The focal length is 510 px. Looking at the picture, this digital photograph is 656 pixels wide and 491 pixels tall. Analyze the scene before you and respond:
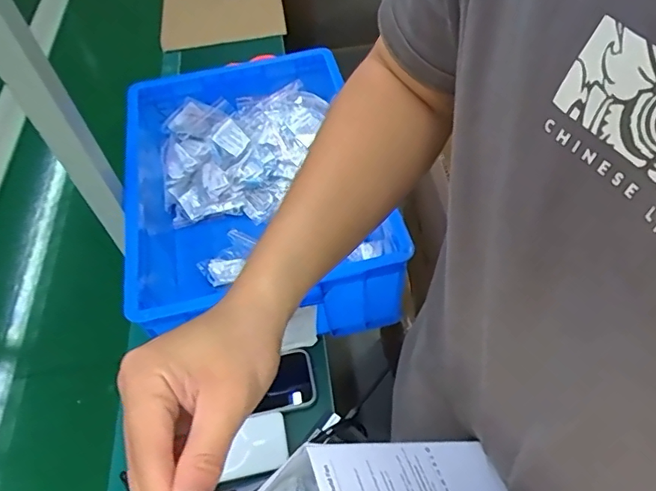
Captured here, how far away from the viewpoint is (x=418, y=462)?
304 millimetres

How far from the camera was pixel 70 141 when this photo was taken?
2.722 feet

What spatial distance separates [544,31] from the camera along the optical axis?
0.685 feet

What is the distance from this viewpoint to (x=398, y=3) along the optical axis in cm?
35.6

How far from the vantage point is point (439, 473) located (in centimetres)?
30.5

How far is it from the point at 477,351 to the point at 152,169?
721mm

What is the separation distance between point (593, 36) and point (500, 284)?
12.5 cm

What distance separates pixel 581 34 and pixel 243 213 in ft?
2.390

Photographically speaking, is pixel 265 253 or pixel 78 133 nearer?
pixel 265 253

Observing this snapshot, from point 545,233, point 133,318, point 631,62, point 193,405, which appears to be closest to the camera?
point 631,62

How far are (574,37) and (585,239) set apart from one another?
0.081 m

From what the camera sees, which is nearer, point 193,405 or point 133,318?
point 193,405

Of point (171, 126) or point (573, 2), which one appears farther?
point (171, 126)

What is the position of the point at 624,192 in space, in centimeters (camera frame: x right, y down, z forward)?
(11.4, -2.0, 19.5)

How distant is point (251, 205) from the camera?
0.881m

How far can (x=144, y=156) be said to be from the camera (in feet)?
2.810

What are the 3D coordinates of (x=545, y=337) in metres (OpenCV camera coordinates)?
(0.103, 0.043, 0.240)

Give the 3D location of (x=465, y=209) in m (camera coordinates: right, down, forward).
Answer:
(0.076, -0.020, 0.281)

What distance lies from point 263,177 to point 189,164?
0.442 feet

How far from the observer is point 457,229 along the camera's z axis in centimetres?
29.2

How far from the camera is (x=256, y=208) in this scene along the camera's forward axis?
34.78 inches

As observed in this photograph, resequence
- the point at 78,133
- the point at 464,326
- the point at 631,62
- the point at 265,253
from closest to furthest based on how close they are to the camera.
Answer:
the point at 631,62, the point at 464,326, the point at 265,253, the point at 78,133

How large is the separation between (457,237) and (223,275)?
55.8 centimetres
